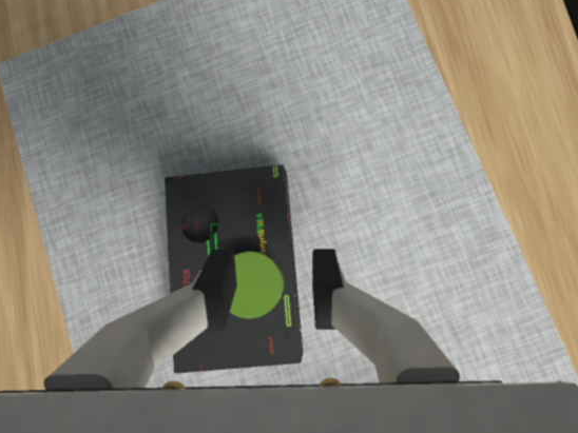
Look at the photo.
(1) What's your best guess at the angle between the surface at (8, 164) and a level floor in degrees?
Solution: Around 0 deg
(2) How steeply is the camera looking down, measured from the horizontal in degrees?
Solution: Around 81 deg
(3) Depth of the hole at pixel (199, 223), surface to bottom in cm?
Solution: Around 0.6 cm
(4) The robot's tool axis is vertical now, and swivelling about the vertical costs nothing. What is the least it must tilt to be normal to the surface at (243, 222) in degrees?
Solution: Around 0 deg
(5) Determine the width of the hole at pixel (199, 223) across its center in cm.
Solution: Around 2.1 cm
